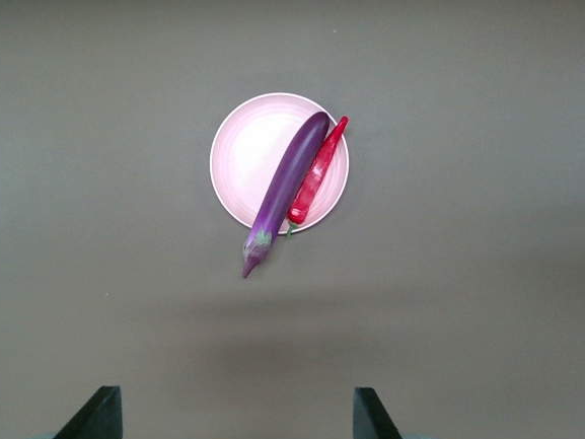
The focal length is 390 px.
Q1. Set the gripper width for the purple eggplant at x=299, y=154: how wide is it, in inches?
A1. about 1.4 in

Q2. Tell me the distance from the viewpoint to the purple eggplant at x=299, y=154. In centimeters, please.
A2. about 51.9 cm

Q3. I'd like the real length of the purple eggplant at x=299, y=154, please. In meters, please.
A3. about 0.249 m

